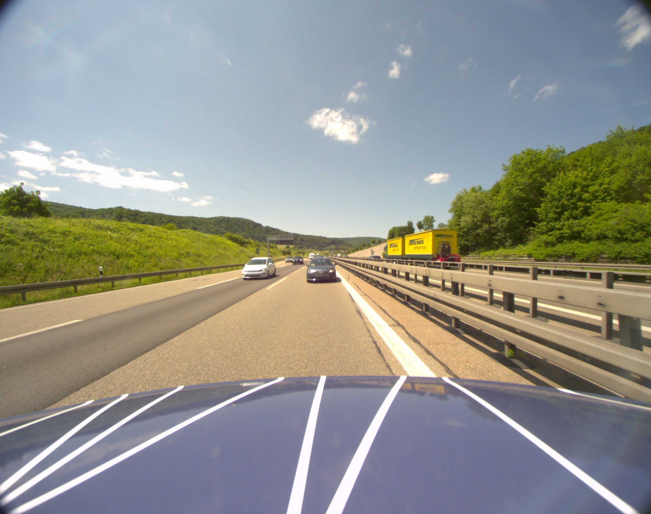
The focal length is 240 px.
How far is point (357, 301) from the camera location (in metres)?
8.40

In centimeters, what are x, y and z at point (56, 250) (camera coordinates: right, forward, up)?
(-1708, 1486, 38)

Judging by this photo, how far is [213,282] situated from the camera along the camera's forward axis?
54.9 ft

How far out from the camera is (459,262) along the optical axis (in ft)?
68.9

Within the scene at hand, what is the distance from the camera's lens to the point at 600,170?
22.7m

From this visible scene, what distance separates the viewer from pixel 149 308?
8.34 metres

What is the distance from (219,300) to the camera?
9479mm

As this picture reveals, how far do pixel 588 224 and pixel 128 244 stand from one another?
41748 millimetres

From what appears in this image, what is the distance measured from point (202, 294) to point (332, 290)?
20.0 ft

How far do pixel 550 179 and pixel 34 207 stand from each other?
5883 cm

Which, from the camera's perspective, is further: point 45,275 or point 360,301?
point 45,275

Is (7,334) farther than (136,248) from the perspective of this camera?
No

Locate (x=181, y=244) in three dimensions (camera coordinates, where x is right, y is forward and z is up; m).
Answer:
(-18.78, 30.63, 1.64)

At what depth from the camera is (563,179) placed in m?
23.8

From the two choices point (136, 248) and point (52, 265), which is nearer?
point (52, 265)

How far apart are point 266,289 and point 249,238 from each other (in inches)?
2795

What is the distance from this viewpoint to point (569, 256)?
22.0 m

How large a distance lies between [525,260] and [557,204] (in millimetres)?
6426

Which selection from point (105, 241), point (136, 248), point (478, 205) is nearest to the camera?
point (105, 241)

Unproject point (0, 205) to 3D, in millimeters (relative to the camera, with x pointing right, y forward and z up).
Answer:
(-35130, 25223, 5514)

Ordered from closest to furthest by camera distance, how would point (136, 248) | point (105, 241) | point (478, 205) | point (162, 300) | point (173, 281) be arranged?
point (162, 300)
point (173, 281)
point (105, 241)
point (136, 248)
point (478, 205)

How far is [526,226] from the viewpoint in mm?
30951

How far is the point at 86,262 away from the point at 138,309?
493 inches
